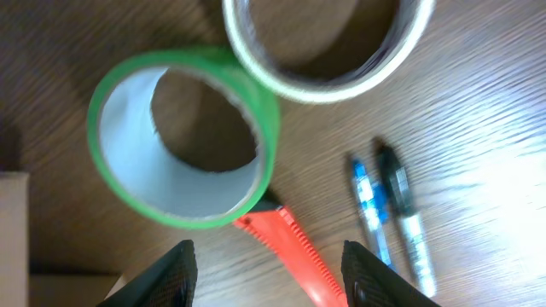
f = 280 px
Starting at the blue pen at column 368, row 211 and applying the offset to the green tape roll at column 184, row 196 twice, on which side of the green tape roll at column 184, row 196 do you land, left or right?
left

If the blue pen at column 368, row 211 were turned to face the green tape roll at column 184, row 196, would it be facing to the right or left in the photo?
left

